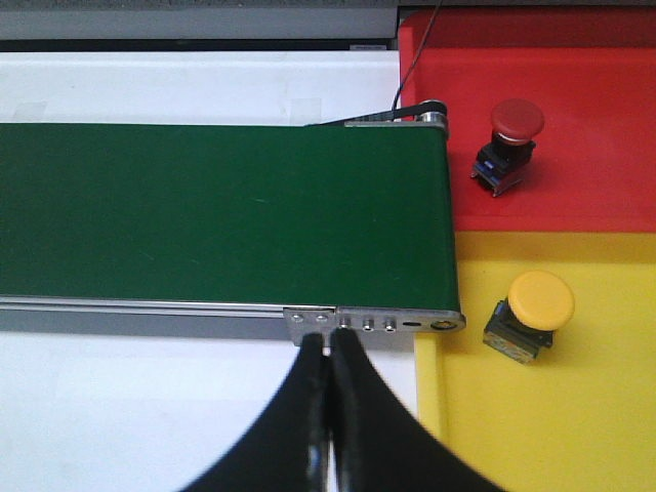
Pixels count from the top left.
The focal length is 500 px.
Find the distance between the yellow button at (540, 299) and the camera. 302 mm.
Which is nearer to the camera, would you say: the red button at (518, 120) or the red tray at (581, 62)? The red button.
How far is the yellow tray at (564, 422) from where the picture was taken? 338 mm.
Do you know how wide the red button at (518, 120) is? 37 mm.
